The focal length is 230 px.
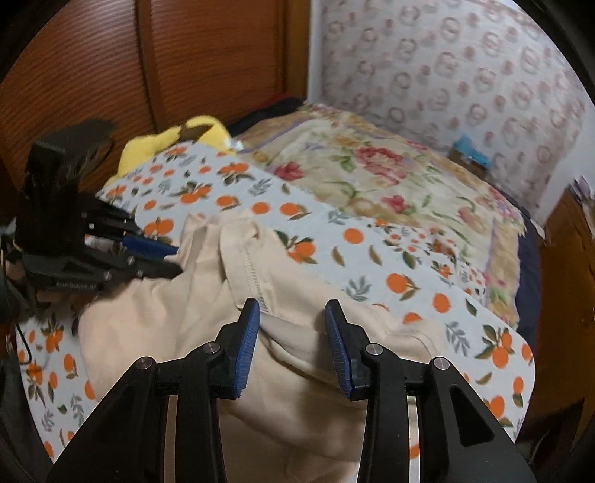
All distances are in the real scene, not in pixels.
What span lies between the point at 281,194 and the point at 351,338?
21.9 cm

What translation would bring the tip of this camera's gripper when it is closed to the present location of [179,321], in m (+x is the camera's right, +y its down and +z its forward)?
(-0.078, 0.015, 0.009)

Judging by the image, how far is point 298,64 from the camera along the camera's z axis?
1519 millimetres

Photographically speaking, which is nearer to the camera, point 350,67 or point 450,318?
point 450,318

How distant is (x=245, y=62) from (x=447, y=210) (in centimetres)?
107.3

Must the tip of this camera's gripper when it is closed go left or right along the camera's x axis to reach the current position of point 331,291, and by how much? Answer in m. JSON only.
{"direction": "right", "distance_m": 0.024}

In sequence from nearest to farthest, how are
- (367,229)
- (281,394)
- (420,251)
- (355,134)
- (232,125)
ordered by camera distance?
(281,394) → (367,229) → (420,251) → (232,125) → (355,134)

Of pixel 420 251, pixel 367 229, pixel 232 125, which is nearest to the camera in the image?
pixel 367 229

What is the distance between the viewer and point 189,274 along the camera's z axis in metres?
0.159

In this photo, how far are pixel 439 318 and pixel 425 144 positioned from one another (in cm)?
185.1

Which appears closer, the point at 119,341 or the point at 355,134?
the point at 119,341

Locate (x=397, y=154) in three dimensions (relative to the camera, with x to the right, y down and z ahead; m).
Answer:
(0.493, -0.426, 0.924)

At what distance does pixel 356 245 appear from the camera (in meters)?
0.225

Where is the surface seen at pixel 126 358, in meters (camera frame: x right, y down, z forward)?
(-0.115, 0.078, 0.115)

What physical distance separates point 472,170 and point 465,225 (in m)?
0.862

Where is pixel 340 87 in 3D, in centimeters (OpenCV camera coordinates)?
(44.0, -141.4, 165.6)

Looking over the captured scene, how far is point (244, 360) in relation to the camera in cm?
7.9

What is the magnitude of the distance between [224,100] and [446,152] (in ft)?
5.323

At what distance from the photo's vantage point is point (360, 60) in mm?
1363

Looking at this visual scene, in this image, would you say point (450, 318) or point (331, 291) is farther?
point (450, 318)

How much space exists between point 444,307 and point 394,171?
797 millimetres

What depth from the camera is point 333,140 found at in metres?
0.977

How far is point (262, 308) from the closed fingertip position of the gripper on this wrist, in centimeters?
1.8

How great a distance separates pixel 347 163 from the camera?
0.835 metres

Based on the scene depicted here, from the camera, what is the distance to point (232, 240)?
0.514 feet

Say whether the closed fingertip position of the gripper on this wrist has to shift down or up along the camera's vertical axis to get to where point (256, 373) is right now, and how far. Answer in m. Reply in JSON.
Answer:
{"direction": "down", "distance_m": 0.033}

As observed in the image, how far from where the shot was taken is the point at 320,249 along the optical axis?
0.221 metres
